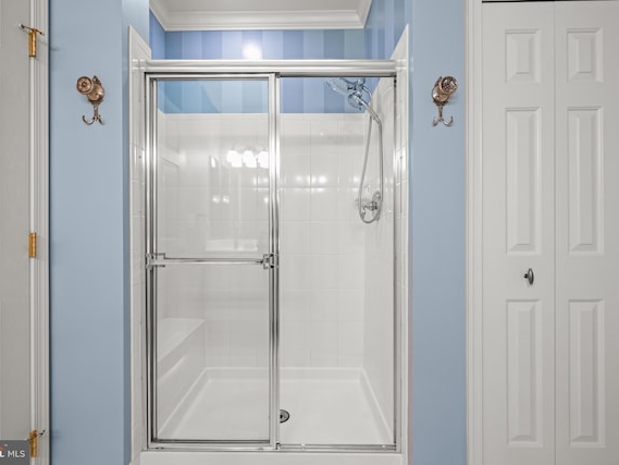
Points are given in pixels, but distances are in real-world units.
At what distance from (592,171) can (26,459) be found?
2.57 meters

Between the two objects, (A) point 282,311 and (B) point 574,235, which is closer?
(B) point 574,235

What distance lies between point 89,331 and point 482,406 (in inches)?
66.3

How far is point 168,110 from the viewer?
6.28 ft

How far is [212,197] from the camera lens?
194 centimetres

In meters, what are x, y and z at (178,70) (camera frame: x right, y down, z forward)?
(-0.60, -0.75, 1.87)

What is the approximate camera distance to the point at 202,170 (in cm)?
194

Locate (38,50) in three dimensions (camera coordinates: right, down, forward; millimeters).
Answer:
(-1112, -745, 1655)

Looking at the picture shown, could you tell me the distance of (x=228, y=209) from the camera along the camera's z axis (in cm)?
193

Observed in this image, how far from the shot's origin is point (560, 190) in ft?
5.66

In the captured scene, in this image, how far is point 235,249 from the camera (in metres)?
1.93

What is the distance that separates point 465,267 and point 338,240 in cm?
136

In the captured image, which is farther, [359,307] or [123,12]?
[359,307]

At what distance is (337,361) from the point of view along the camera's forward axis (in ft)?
9.70

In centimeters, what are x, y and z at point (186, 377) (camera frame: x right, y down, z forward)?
(-61, 71, 200)

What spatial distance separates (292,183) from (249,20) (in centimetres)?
131

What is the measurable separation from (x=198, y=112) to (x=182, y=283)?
82 cm

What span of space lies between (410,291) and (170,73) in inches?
58.0

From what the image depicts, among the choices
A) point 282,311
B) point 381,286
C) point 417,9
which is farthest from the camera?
point 282,311

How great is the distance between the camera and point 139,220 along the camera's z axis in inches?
72.8

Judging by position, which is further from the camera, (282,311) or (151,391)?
(282,311)

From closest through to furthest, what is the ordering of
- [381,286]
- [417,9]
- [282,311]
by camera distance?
[417,9] < [381,286] < [282,311]

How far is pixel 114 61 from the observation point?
171 centimetres
